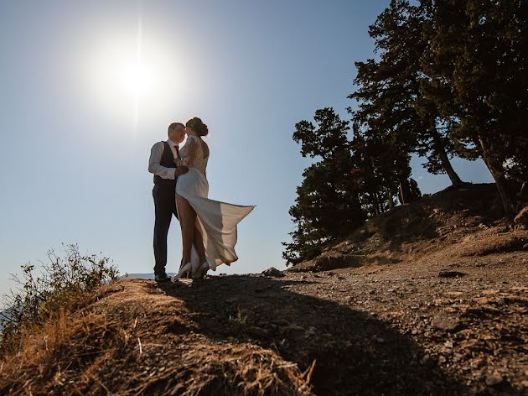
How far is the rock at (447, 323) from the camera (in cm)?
292.6
